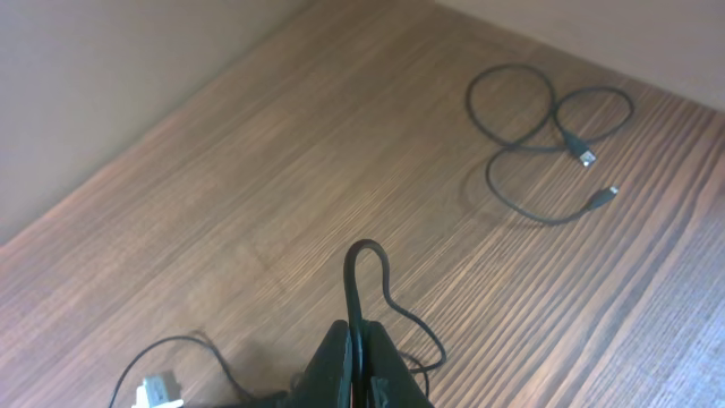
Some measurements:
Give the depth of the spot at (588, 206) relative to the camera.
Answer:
Roughly 39.5 centimetres.
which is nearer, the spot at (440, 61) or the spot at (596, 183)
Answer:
The nearer one is the spot at (596, 183).
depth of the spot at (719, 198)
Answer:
I'd estimate 37.4 centimetres.
